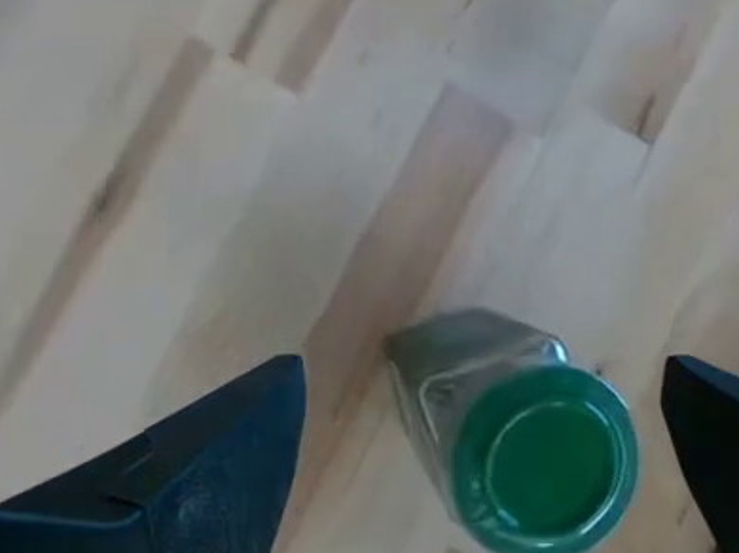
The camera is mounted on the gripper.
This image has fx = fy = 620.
Going straight, would the gripper go more than 0.6in wide of the green lid? Yes or no? Answer: yes
Hey, the place where the green-lidded jar near column 520, row 427 is: how would the green lid near column 544, row 463 have to move to get there, in the camera's left/right, up/down and forward/back? (in inches) Answer: left by 0.2in / up by 0.3in / back by 0.0in
